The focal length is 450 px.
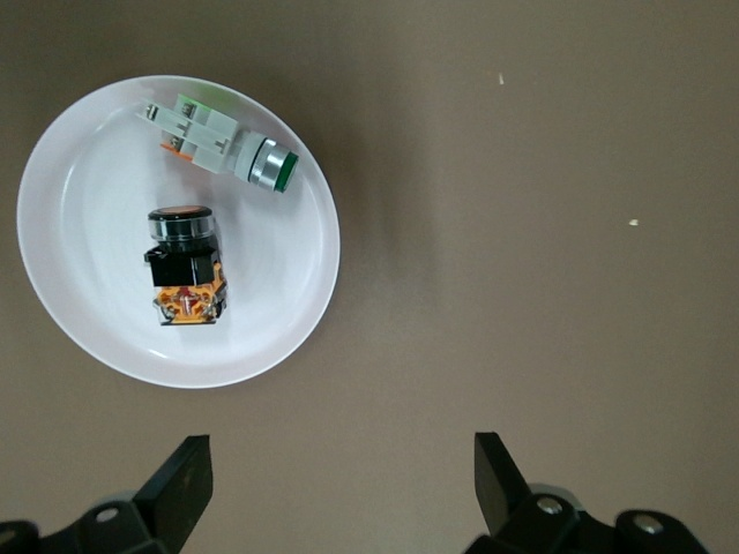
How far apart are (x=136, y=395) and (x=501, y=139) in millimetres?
294

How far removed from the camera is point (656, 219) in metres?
0.295

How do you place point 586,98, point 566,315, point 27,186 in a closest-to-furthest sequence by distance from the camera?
point 27,186
point 586,98
point 566,315

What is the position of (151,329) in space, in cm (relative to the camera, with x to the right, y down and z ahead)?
(-14.3, 3.3, 28.9)

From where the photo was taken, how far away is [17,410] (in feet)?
0.983

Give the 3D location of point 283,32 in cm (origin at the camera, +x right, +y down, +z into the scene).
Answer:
(-5.1, -14.1, 25.4)

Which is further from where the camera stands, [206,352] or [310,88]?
[206,352]

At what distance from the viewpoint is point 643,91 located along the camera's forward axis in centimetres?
27.4

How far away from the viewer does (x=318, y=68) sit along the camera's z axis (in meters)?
0.260

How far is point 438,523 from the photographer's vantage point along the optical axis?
0.344 metres

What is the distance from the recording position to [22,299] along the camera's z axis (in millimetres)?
282

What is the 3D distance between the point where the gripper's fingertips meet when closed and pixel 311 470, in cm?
18.3

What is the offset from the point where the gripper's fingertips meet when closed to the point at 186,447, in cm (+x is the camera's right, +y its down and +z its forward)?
(-4.6, -0.8, -2.7)

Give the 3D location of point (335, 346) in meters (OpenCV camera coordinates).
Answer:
(-0.025, 0.046, 0.303)

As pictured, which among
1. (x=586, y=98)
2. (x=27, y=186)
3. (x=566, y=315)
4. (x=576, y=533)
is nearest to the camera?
(x=576, y=533)

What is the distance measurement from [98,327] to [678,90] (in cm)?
39.3

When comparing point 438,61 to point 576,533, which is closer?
point 576,533

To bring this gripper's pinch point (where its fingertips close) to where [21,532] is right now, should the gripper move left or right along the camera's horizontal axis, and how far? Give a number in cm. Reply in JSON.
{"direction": "left", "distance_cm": 6.6}

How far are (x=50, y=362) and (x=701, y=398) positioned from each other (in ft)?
1.519

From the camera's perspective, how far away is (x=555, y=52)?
0.266 m

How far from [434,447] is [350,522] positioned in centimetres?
8.9

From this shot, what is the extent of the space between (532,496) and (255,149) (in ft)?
0.671

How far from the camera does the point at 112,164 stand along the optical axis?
0.263m

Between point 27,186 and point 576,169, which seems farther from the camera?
point 576,169

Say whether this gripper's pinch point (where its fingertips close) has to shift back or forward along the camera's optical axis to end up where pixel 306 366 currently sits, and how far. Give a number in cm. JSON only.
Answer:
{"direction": "forward", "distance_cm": 14.1}

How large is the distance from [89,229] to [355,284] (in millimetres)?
167

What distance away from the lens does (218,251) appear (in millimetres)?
277
